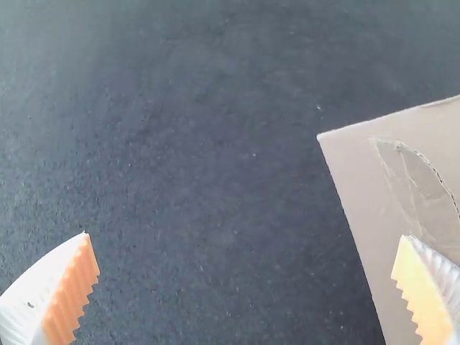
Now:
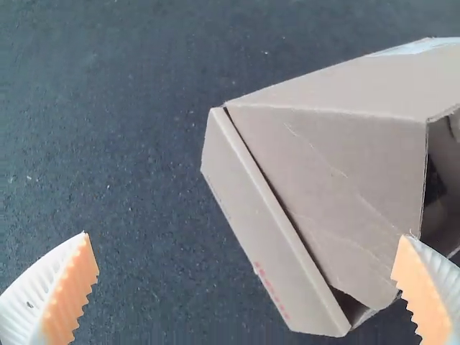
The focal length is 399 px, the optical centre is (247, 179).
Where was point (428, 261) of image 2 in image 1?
on the gripper
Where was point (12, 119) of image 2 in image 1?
[136, 295]
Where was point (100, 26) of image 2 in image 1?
[238, 190]
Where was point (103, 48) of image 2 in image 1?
[244, 223]
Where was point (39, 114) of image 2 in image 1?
[171, 297]
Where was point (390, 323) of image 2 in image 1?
out of view
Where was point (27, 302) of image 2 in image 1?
on the gripper
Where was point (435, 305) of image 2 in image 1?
on the gripper
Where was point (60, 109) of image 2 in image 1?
[196, 296]
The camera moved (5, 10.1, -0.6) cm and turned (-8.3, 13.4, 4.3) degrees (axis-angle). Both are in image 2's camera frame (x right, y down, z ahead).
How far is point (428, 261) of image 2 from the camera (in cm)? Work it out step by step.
In image 1: it moves with the camera, so can't triangulate
Estimated depth ~ 10.7 cm
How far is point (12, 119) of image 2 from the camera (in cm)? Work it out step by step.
In image 1: (136, 295)
Lens distortion: too large to triangulate
Estimated depth ~ 25.7 cm
